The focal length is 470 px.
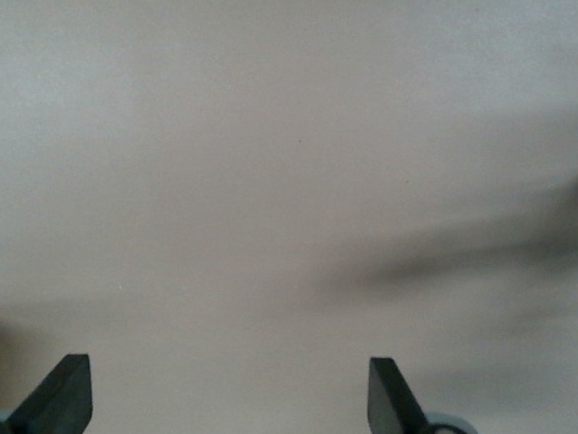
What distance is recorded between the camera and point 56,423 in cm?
12.4

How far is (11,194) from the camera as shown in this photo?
1.741 ft

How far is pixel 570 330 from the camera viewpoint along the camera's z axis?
0.59m

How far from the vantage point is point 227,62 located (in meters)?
0.51

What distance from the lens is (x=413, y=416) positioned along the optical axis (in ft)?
0.40

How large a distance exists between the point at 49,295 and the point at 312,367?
331 millimetres

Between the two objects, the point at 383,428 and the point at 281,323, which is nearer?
the point at 383,428

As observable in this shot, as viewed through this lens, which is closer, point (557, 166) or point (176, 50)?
point (176, 50)

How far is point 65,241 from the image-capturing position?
545 millimetres

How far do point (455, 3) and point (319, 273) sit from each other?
0.34m

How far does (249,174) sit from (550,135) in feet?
1.12

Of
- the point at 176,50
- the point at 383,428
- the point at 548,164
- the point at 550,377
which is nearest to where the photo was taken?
the point at 383,428

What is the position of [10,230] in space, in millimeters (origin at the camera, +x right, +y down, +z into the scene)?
(-328, 16, 540)

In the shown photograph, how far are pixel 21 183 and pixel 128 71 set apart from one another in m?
0.18

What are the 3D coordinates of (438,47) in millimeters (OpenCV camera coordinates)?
(163, -186, 515)

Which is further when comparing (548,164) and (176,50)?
(548,164)

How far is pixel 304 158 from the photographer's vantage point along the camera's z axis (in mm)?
536

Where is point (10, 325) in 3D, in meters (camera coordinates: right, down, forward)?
(-0.341, 0.133, 0.565)

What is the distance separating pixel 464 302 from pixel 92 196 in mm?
458

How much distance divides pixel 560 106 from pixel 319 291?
13.49 inches

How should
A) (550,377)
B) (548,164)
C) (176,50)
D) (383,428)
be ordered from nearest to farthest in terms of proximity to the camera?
(383,428)
(176,50)
(548,164)
(550,377)

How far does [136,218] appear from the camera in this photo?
543 mm

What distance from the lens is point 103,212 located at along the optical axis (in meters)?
0.54
